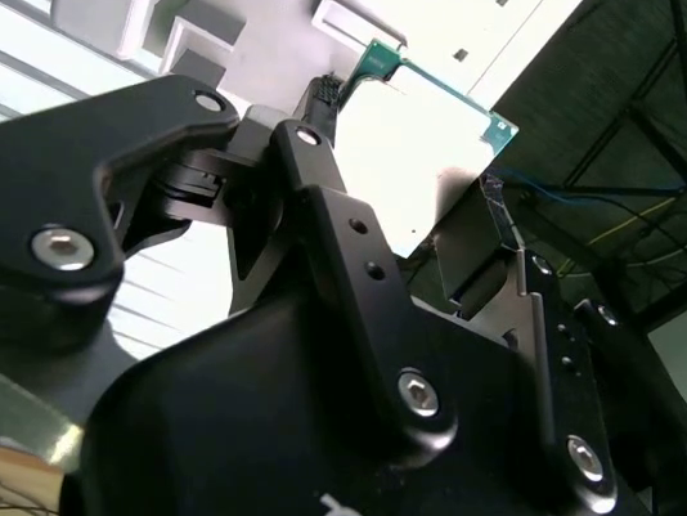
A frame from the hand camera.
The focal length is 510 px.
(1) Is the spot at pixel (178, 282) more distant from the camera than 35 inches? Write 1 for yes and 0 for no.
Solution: 0
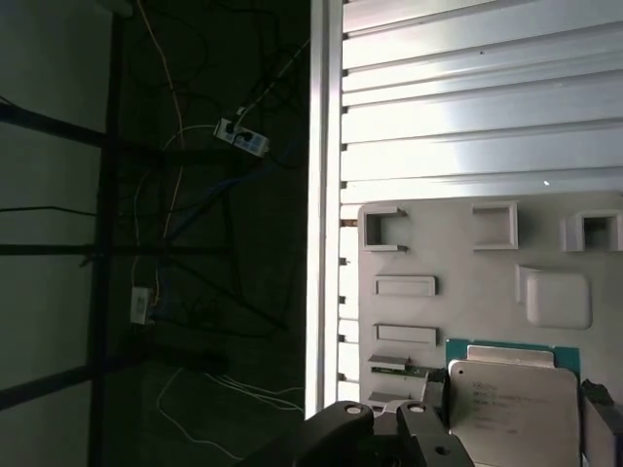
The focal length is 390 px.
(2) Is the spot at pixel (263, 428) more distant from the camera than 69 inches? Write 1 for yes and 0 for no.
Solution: 0
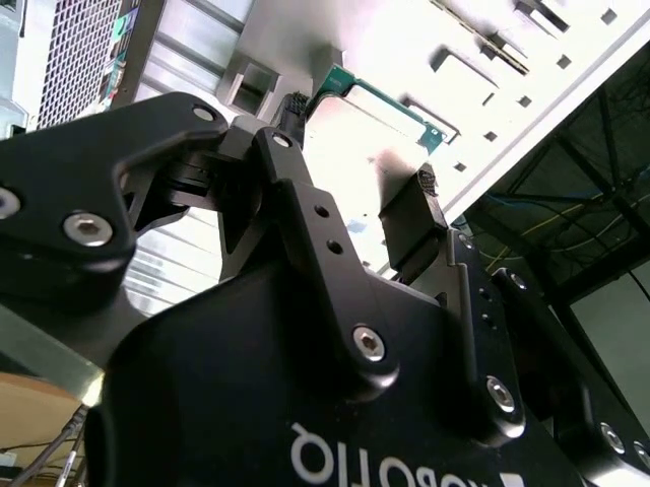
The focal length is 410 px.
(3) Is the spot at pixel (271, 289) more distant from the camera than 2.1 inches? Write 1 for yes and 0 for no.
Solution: 1
